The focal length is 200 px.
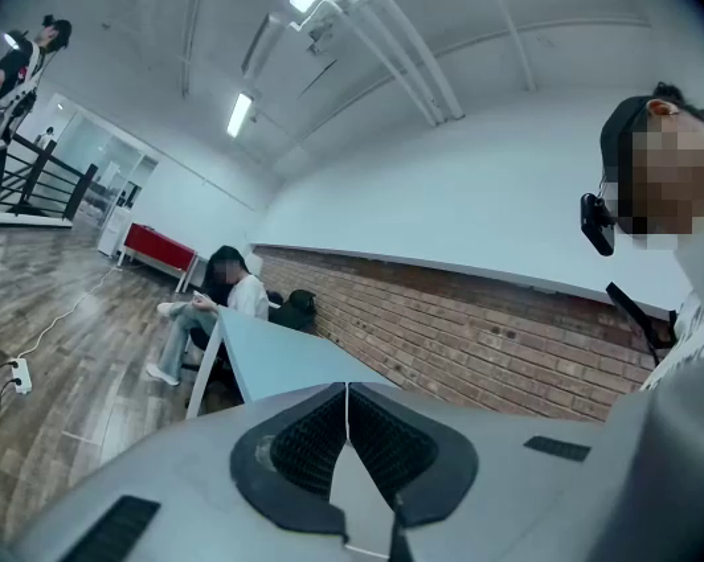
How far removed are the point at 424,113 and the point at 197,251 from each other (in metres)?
4.244

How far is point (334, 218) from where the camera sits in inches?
75.99

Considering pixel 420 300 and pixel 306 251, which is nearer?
pixel 420 300

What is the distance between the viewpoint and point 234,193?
3698 millimetres

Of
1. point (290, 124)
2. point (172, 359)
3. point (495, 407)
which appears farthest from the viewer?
point (290, 124)

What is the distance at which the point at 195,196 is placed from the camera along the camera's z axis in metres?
3.186

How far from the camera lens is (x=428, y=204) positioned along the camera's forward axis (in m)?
1.216

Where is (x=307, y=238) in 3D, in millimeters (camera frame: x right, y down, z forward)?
(-484, -468, 2141)

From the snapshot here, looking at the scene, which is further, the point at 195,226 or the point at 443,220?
the point at 195,226

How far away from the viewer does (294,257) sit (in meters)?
2.516

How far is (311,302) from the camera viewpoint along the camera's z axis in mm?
1669

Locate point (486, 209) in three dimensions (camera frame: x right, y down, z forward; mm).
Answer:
(715, -383, 931)

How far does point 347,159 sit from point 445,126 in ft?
4.368

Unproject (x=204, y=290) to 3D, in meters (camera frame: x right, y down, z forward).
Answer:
(-1.022, 0.060, 1.194)

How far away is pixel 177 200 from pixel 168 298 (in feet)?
6.568

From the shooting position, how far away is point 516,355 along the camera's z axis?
2.342 ft

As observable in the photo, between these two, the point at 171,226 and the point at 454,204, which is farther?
the point at 171,226

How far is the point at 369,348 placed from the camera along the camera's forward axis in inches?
48.65

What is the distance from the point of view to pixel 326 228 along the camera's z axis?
196.2 centimetres

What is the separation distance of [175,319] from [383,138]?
2.665m

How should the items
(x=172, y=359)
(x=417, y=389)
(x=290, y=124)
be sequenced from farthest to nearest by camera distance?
1. (x=290, y=124)
2. (x=172, y=359)
3. (x=417, y=389)

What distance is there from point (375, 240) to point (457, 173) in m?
0.717

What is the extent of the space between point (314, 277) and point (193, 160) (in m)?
3.771
